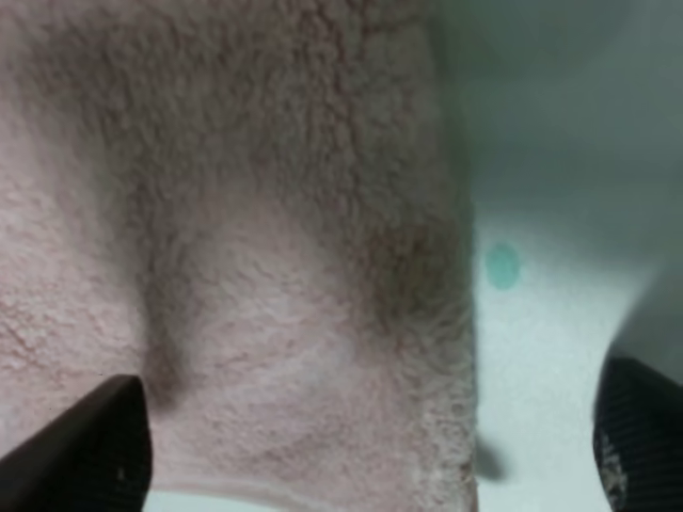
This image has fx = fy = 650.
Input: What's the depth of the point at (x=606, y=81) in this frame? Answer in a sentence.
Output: The distance from the camera to the point at (x=606, y=81) is 10.0 centimetres.
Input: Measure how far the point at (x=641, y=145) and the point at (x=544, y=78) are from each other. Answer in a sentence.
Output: The distance from the point at (x=641, y=145) to the point at (x=544, y=78) is 1.9 centimetres.
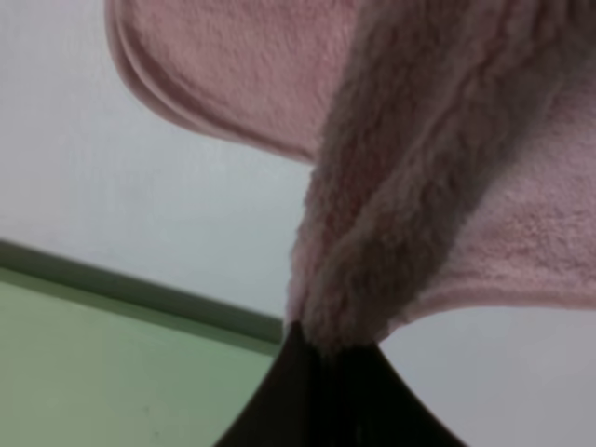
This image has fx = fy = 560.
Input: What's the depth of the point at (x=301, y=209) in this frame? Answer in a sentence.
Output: The distance from the camera to the point at (x=301, y=209) is 21.4 centimetres.
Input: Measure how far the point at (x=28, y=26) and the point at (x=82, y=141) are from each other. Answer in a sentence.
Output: The distance from the point at (x=28, y=26) to the point at (x=82, y=141) is 4.2 centimetres.
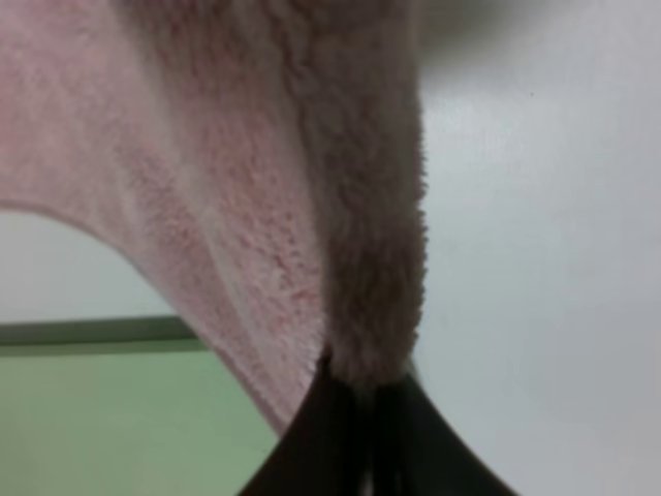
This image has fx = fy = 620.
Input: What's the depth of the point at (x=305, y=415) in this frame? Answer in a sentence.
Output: The distance from the camera to the point at (x=305, y=415) is 9.8 centimetres.
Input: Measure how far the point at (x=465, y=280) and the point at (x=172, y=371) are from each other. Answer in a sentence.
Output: The distance from the point at (x=465, y=280) to the point at (x=172, y=371) is 15.5 centimetres.
